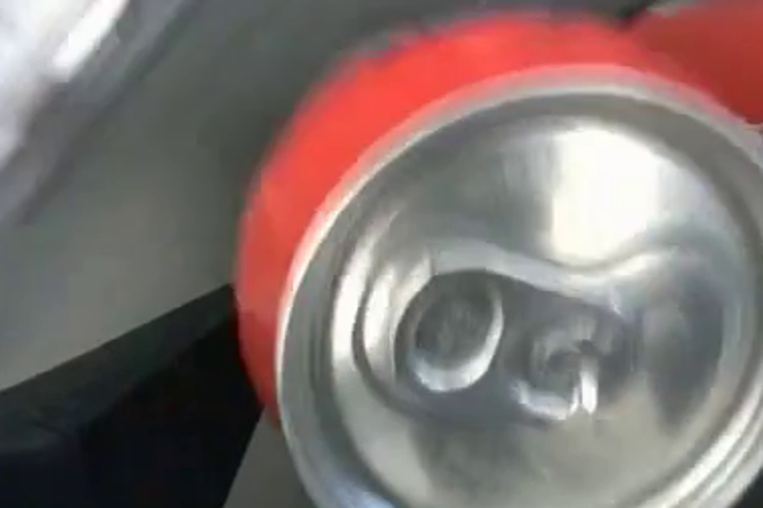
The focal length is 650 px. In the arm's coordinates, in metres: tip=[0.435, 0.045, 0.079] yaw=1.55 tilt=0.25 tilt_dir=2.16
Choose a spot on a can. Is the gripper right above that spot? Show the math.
Can: pixel (527, 286)
Going straight down, the gripper lands at: (519, 307)
Error right in the picture: about -0.010 m
Error up in the picture: about 0.017 m
Picture right, in the arm's axes = (cos(yaw), sin(yaw)) = (cos(1.55), sin(1.55)) = (0.021, 1.000)
Picture up, in the arm's axes = (-sin(yaw), cos(yaw)) = (-1.000, 0.021)
Move = error right * picture right + error up * picture up = -0.010 * (0.021, 1.000) + 0.017 * (-1.000, 0.021) = (-0.017, -0.010) m
New position = tip + move = (0.435, 0.045) + (-0.017, -0.010) = (0.418, 0.035) m
Distance to move = sqrt((-0.017)^2 + (-0.010)^2) = 0.01972 m
Lined up (within 0.02 m)? 0.01972 < 0.02, so yes
